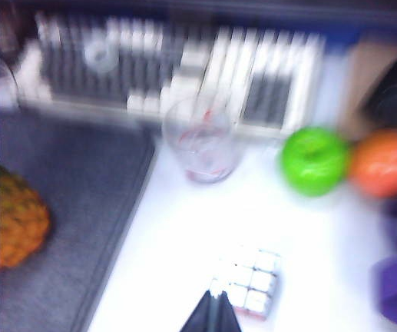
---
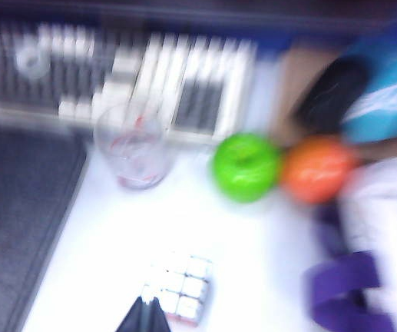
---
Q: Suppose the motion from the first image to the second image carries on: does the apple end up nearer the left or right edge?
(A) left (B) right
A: (A)
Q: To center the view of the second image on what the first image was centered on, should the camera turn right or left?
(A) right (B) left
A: (B)
